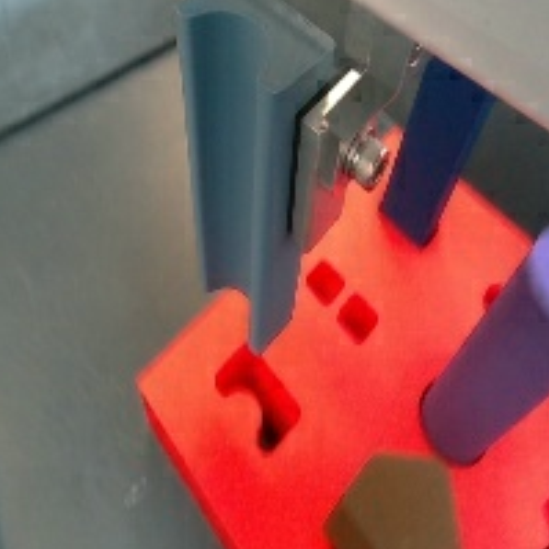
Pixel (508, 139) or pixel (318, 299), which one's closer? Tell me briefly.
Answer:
The closer one is pixel (318, 299).
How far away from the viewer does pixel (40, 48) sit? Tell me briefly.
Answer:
It's 35.9 centimeters away.
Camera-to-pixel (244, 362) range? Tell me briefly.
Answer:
Roughly 24.2 centimeters from the viewpoint.
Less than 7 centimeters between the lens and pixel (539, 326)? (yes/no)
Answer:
No
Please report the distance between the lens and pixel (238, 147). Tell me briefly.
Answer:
Depth: 13.8 centimeters.
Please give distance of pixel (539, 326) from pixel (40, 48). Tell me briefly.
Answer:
About 39.7 centimeters.
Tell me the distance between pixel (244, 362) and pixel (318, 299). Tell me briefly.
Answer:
~5.9 centimeters
